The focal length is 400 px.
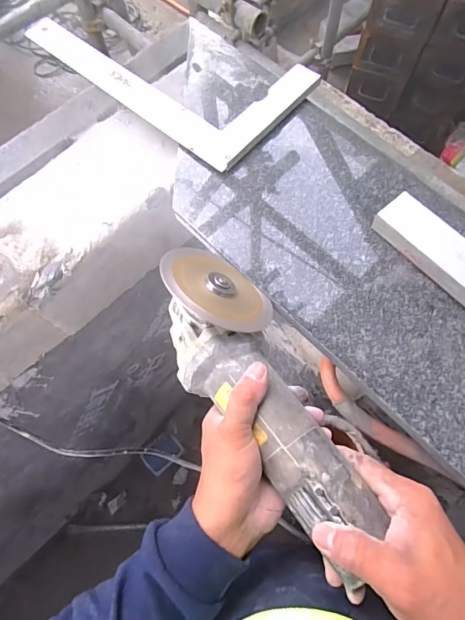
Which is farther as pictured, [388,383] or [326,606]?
[388,383]

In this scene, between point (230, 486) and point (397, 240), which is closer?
point (230, 486)

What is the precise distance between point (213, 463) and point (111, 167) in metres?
0.352

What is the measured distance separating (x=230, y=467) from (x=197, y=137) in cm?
34.6

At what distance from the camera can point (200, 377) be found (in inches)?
13.26

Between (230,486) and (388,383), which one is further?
(388,383)

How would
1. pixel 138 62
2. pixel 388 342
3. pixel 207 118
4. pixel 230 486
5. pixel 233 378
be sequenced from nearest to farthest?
pixel 230 486 < pixel 233 378 < pixel 388 342 < pixel 207 118 < pixel 138 62

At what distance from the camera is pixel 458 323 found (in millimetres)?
366

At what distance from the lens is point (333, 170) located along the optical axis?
42.9 centimetres

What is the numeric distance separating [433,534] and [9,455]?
63.6 centimetres

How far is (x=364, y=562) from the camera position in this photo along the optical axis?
23.9 centimetres

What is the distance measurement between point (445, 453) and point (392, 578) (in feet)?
0.443

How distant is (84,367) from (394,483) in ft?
1.618

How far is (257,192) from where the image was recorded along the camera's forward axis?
42.4 cm

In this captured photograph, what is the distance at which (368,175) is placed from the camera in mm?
425

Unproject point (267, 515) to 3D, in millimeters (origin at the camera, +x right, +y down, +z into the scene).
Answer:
(26, 154, 299)

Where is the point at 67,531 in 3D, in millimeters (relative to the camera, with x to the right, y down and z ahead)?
(-512, 690, 1247)

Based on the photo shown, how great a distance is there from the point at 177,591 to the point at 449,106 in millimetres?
1816

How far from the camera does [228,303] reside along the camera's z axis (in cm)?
35.3

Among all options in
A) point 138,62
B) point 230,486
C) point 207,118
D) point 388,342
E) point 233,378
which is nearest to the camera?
point 230,486

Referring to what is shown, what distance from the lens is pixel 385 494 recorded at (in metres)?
0.275

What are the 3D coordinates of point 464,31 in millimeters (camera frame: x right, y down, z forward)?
(759, -913, 1312)

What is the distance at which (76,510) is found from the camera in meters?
1.256
